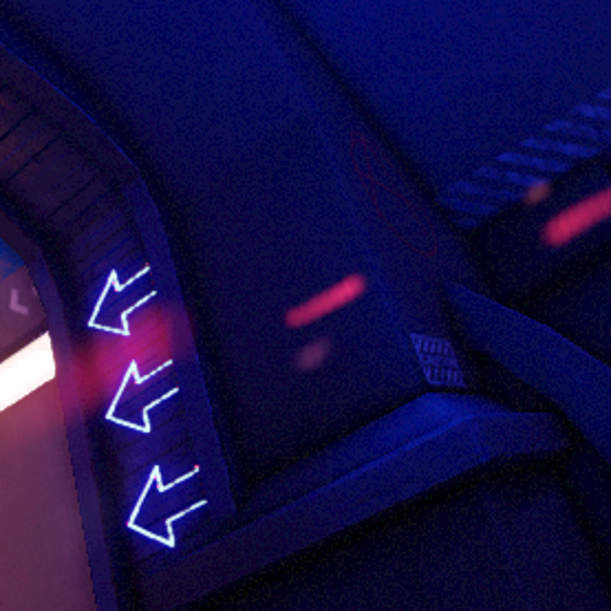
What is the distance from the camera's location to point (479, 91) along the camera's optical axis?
31.1 feet

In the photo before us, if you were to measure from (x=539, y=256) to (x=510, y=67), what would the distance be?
2.77 meters

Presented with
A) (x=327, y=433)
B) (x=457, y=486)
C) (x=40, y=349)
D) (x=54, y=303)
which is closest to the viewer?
(x=457, y=486)

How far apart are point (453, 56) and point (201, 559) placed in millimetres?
6945

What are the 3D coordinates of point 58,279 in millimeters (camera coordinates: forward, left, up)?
(10985, 3383, 420)

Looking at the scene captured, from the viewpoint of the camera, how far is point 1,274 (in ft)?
39.4

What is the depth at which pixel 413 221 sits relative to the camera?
9389mm

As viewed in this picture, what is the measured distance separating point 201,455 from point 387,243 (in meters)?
3.29

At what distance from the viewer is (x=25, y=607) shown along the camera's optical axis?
11.5m

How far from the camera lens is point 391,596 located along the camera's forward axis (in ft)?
22.2

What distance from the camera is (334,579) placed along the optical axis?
7195 millimetres

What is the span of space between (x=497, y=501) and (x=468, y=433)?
2.48ft

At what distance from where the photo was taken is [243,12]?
8813 mm

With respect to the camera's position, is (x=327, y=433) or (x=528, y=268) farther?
(x=528, y=268)

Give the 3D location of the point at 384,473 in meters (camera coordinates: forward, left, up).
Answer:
(6.65, -0.79, -1.55)

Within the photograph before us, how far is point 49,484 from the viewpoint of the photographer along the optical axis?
11632 millimetres

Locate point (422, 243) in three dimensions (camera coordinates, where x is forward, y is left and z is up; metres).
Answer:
(9.25, -1.61, 0.83)

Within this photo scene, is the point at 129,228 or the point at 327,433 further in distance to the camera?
the point at 129,228

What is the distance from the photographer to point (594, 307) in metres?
9.78

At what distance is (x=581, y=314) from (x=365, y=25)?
515cm

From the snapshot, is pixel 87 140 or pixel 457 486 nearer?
pixel 457 486

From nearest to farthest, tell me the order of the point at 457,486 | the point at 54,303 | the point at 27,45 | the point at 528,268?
the point at 457,486
the point at 27,45
the point at 528,268
the point at 54,303

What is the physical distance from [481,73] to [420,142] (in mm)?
1344
